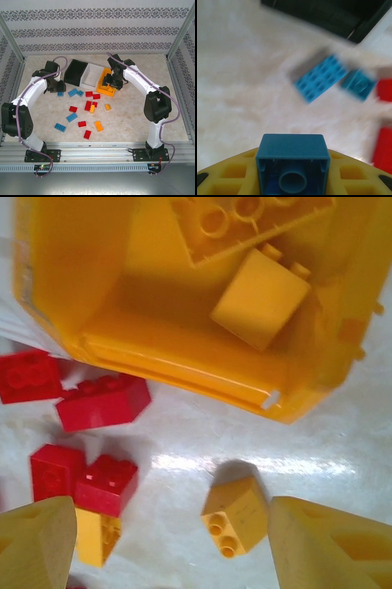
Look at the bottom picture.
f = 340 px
vertical gripper-frame offset to the orange bin at (109, 301) (cm)? Tell me briefly.
Answer:
Nudge it 3.1 cm up.
How far forward, along the gripper's axis, is the orange bin at (109, 301) from the tips of the jaws (cm)? Tell me briefly.
Answer:
Approx. 12.0 cm.
how much to nudge the hand left or right for the orange bin at (109, 301)
Measure in cm. Tell me briefly.
Answer:
It comes to 3.3 cm left.
